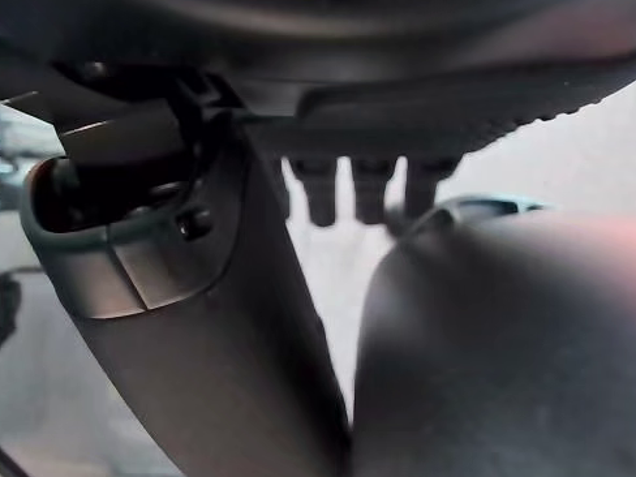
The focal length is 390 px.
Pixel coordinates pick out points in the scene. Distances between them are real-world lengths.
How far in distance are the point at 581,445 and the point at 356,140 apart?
0.212ft

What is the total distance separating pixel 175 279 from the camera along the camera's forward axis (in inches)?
2.47

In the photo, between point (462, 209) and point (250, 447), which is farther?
point (462, 209)

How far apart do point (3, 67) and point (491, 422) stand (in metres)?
0.094

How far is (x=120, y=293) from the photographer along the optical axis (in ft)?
0.210

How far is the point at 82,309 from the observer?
0.066 metres

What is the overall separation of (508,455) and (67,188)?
86mm

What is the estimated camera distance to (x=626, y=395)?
58mm

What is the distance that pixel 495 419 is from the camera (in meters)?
0.065

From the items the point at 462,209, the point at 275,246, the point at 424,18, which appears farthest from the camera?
the point at 462,209

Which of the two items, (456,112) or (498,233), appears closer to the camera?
(456,112)

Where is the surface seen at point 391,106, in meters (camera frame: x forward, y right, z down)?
(0.067, 0.012, -0.021)

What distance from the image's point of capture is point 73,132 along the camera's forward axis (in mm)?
65

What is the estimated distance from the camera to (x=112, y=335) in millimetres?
67

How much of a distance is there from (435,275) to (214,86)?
0.060 m

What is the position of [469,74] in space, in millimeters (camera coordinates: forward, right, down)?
(57, 21, -23)

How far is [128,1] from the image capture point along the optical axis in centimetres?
5.2

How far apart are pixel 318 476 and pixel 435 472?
3.7cm

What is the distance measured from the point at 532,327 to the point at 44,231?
86 millimetres

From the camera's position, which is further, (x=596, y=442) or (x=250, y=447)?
(x=250, y=447)

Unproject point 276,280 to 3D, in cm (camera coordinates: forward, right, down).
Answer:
(7.3, -0.8, 0.8)

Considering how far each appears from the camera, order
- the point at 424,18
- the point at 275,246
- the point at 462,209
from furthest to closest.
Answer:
the point at 462,209 > the point at 275,246 > the point at 424,18

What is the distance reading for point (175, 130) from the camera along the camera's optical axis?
6.4cm
